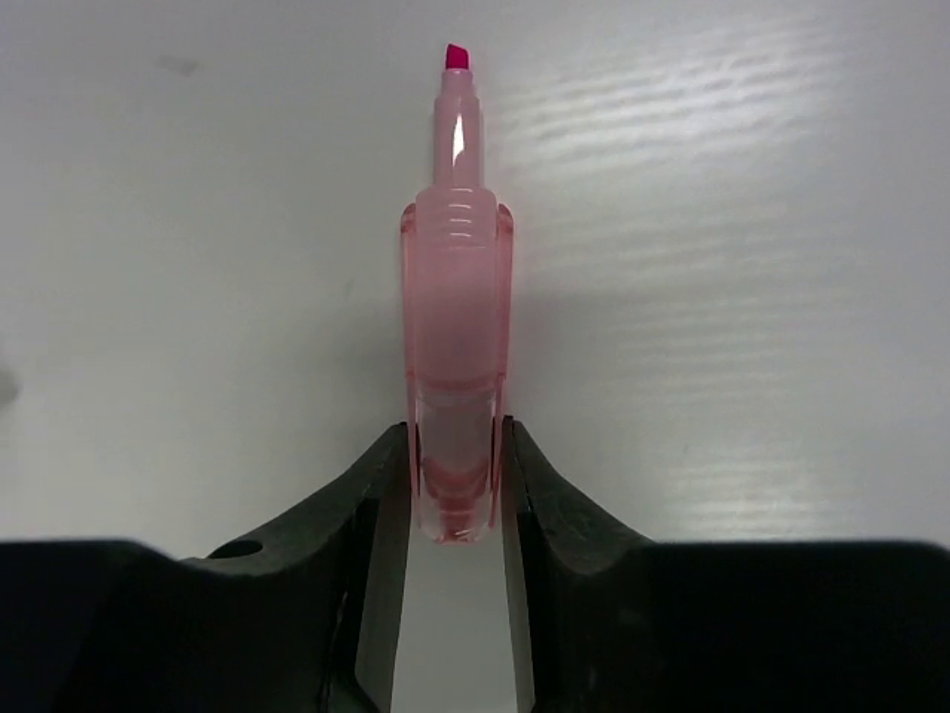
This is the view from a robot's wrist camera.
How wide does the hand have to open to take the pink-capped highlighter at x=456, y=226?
About 27 millimeters
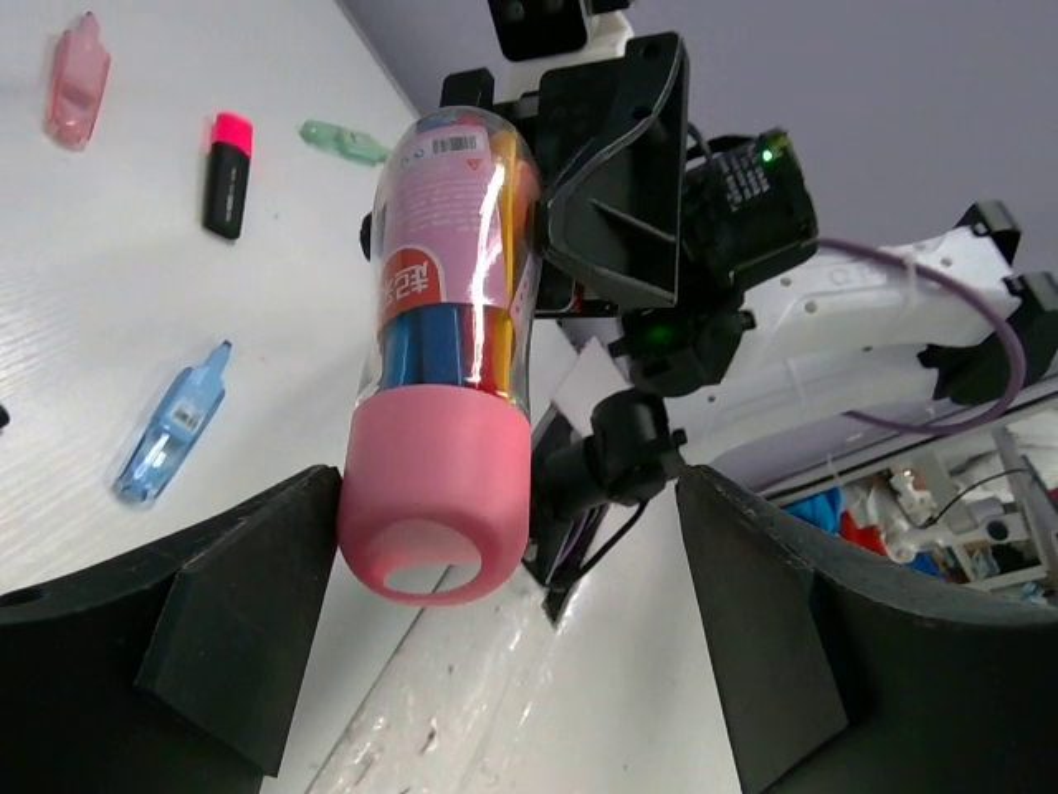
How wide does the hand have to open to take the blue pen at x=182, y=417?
About 26 millimeters
